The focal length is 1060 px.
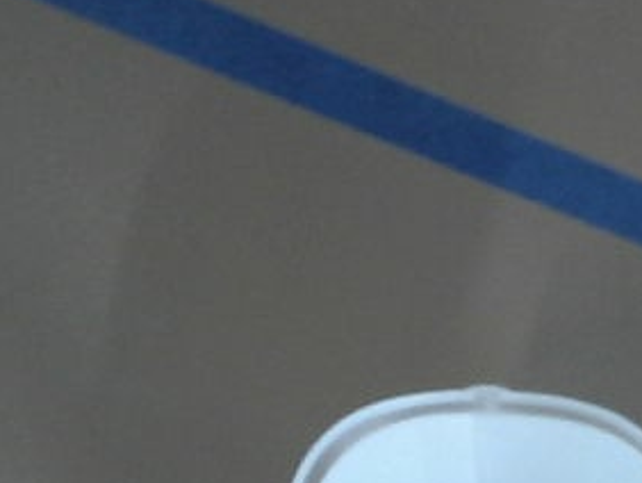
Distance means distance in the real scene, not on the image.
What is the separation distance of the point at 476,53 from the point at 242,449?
82 mm

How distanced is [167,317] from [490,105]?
0.221ft

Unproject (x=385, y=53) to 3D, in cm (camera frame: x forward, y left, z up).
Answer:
(18.0, -1.1, 3.2)

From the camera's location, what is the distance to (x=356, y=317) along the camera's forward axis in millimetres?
188

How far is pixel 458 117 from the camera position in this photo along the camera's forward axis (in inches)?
7.18

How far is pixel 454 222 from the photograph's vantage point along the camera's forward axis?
185 mm

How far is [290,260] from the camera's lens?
0.608 feet

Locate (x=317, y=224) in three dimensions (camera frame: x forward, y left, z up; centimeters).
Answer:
(18.4, 0.1, 0.3)

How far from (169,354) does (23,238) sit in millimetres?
32

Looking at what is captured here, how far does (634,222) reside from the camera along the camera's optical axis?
0.187 meters

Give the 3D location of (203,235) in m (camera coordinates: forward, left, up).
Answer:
(0.184, 0.020, 0.001)

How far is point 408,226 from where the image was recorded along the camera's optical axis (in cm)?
18.5

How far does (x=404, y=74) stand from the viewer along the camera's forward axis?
181mm

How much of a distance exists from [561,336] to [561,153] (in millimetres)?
33

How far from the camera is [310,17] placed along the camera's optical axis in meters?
0.179

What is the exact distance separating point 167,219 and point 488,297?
5.8 centimetres

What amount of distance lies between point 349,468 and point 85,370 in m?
0.061

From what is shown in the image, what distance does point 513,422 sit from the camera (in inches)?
5.83
